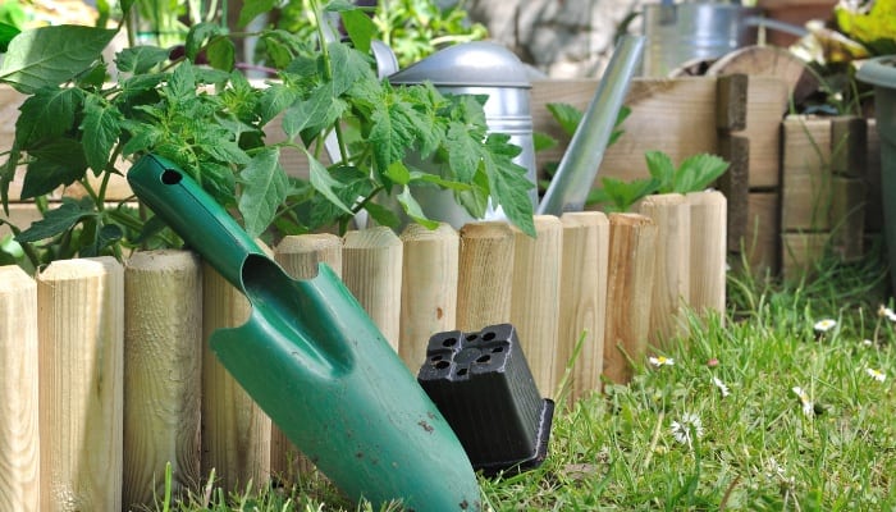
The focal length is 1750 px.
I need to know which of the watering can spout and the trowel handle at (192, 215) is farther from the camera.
The watering can spout

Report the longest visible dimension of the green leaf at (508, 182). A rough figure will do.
Approx. 0.1 m

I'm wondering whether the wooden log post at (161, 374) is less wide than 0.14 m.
Yes

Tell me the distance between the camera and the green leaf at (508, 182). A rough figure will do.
Approx. 1.5 m

